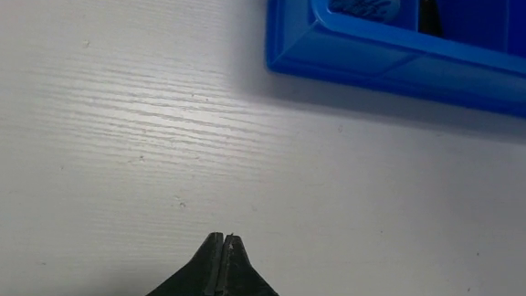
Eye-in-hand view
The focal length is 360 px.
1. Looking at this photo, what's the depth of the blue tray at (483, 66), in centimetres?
23.2 centimeters.
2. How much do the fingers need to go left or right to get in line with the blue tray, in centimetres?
Right by 16.6 centimeters.
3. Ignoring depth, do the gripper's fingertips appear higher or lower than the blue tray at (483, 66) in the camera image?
Lower.
